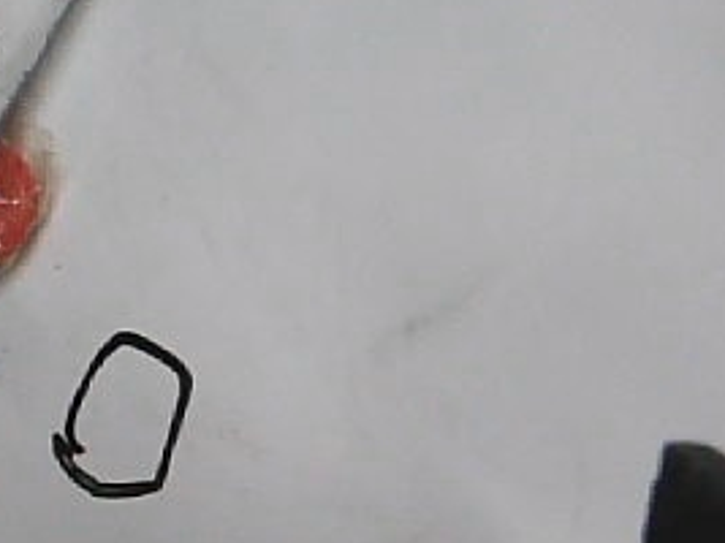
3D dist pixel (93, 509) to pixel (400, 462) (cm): 8
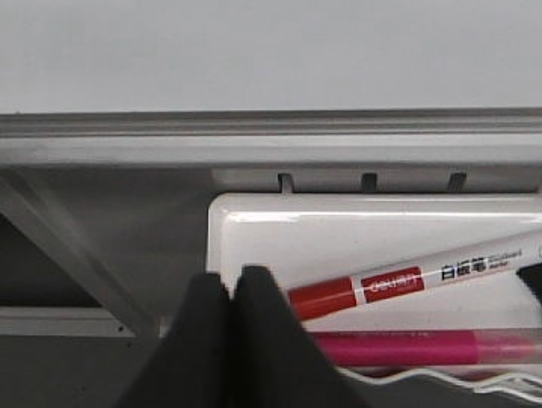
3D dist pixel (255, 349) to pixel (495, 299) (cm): 29
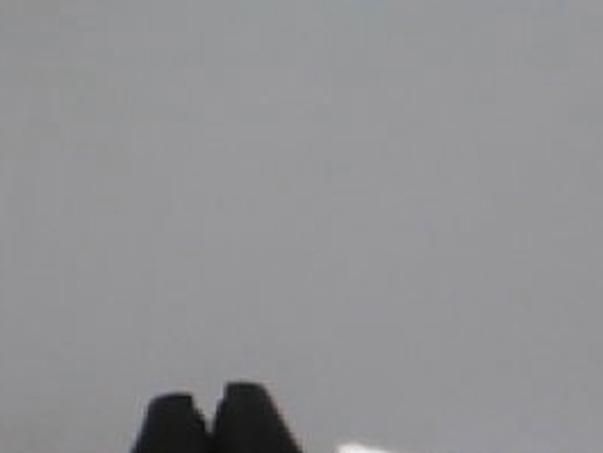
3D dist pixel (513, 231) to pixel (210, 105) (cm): 10
